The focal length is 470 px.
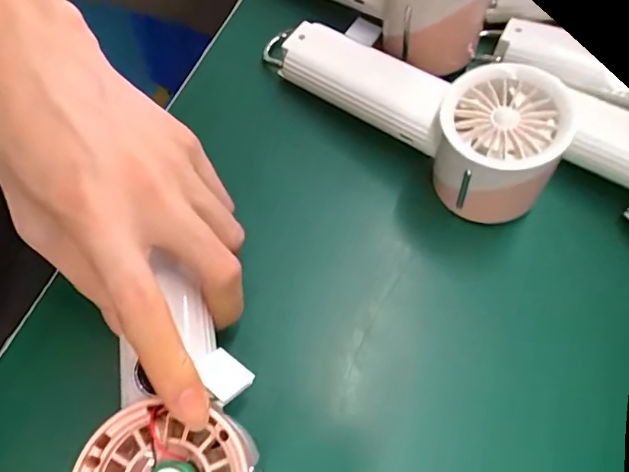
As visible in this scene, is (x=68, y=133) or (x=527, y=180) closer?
(x=68, y=133)

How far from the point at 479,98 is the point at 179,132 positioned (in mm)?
151

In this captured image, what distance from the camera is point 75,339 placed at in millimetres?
251

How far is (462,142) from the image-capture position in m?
0.237

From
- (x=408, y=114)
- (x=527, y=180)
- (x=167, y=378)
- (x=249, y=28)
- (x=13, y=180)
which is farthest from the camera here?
(x=249, y=28)

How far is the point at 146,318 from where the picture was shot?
0.169m

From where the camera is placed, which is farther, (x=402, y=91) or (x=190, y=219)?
(x=402, y=91)

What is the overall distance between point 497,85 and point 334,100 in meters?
0.093

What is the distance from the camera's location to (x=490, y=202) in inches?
9.91

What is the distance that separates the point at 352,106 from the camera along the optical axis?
281 mm

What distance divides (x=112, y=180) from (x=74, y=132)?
0.96 inches

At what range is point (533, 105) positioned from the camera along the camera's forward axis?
0.776 ft

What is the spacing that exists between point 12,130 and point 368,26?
0.775 feet

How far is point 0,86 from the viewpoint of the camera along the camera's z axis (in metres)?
0.192

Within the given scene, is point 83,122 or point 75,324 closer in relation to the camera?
point 83,122

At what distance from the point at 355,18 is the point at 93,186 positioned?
0.238m

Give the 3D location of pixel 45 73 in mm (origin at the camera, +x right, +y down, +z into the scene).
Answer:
(-108, -65, 190)

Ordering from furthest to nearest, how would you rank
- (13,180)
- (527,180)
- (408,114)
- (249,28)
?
(249,28)
(408,114)
(527,180)
(13,180)

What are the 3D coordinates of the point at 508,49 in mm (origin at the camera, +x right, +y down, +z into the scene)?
(125, -120, 306)

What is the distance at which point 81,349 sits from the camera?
252 mm

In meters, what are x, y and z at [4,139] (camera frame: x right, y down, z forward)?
(-0.124, -0.038, 0.189)

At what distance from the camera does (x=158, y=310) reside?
0.559 feet
